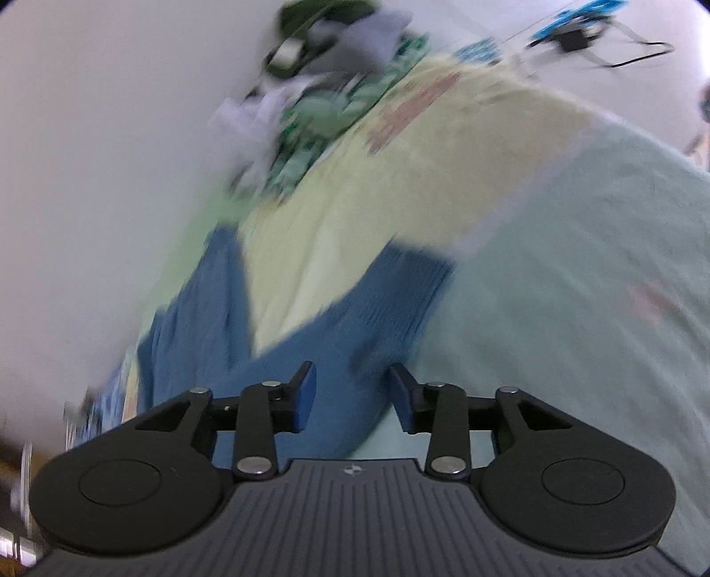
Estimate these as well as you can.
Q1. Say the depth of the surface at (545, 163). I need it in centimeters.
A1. 15.3cm

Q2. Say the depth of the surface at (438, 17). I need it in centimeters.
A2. 44.1cm

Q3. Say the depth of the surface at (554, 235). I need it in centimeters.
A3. 13.2cm

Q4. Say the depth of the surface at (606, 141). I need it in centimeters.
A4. 12.9cm

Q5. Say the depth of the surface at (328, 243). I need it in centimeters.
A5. 25.6cm

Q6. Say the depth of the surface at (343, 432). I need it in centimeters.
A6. 14.0cm

